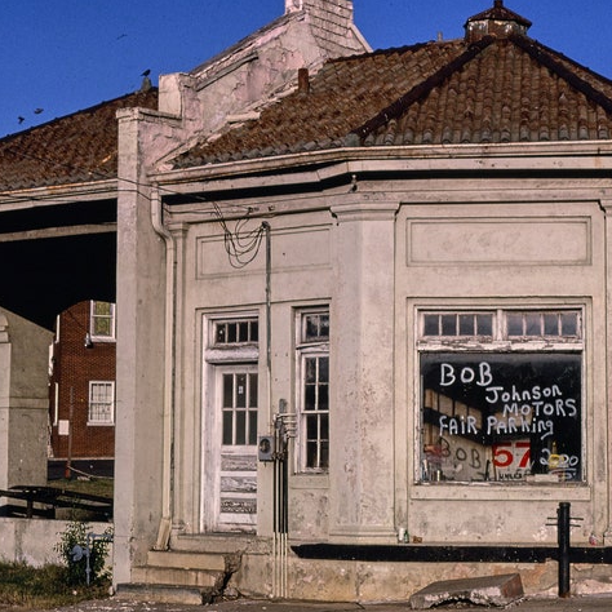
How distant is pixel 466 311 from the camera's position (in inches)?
619

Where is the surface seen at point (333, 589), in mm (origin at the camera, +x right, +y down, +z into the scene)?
(287, 2934, 15495)

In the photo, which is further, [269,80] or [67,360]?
[67,360]

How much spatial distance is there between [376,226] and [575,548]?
3857 mm

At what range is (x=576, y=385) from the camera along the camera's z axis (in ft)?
51.1

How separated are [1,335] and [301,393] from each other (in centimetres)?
781

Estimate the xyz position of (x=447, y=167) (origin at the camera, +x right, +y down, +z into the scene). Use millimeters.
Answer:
(1452, -1426, 15297)

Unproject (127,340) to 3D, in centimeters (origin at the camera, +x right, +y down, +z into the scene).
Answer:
(-204, 39, 1705)

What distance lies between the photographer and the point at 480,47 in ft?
58.8

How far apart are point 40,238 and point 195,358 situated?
352 cm

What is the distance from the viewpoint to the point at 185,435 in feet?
56.6

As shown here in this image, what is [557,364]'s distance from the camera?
615 inches

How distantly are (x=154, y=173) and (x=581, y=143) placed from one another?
4.99 metres

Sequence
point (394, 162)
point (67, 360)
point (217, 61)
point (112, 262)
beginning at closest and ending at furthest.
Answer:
point (394, 162), point (217, 61), point (112, 262), point (67, 360)

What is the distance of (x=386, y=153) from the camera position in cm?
1535

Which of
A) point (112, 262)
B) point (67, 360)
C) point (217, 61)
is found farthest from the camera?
point (67, 360)

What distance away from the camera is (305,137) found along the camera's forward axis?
1667cm

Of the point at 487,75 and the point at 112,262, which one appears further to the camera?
the point at 112,262

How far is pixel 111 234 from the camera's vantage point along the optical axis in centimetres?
1907

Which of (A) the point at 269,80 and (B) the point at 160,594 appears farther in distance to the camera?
(A) the point at 269,80

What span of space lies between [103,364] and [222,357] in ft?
118

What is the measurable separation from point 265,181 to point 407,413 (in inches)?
118

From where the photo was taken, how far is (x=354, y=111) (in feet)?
57.1
